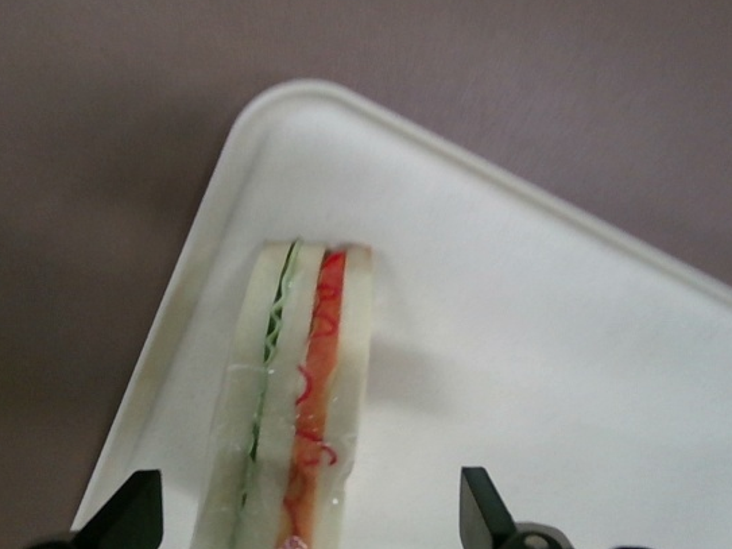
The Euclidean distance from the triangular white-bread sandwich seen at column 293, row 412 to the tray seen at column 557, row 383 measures 0.133m.
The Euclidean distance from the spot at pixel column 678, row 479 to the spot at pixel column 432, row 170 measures 0.204m.
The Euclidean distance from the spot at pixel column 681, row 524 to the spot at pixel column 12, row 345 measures 0.343m.
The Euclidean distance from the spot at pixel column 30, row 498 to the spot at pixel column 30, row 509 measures 0.006m.
